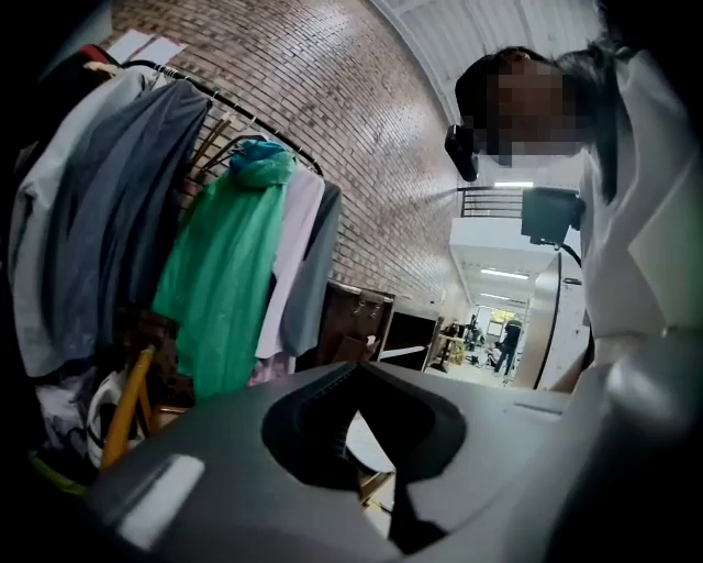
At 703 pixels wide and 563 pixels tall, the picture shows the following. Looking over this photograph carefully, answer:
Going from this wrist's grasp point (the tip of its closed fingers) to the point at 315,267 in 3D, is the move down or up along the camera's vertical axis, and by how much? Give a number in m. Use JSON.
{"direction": "up", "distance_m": 0.086}

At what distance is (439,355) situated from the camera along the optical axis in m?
3.738

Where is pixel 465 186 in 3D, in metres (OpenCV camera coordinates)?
(2.813, -2.379, 3.409)

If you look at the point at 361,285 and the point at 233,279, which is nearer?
the point at 233,279

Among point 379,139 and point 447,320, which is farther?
point 447,320

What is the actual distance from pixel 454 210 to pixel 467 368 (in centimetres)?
387.6

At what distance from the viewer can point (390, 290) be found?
1.637m

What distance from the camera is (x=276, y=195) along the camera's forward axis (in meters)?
0.361

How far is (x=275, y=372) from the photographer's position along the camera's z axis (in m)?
0.468

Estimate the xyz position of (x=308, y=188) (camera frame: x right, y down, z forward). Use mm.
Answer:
(-131, -262, 429)

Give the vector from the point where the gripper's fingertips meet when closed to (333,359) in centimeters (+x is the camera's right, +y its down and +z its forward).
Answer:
(-8.5, 24.0, 47.1)

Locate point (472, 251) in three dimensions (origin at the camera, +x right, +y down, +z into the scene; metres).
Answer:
(2.459, -0.601, 2.983)

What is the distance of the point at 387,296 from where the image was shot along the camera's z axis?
2.567ft

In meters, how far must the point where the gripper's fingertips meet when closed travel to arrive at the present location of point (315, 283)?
0.341

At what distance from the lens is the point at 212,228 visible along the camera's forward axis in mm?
349

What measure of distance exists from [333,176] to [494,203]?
381.9cm

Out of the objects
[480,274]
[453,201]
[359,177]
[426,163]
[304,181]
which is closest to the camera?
[304,181]

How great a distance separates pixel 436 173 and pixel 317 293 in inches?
110.70

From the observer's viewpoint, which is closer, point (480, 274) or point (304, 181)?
point (304, 181)

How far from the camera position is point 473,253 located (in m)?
3.094

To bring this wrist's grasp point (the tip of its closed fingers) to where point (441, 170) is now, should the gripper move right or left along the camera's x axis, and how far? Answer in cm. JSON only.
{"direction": "right", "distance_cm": 146.4}

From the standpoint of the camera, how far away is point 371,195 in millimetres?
1224

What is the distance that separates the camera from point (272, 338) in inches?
13.80

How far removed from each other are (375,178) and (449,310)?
416.4 centimetres

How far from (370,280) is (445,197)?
2453 mm

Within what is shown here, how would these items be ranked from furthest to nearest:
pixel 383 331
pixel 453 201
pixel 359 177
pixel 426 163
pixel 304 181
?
pixel 453 201
pixel 426 163
pixel 359 177
pixel 383 331
pixel 304 181

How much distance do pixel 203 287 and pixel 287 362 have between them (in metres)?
0.334
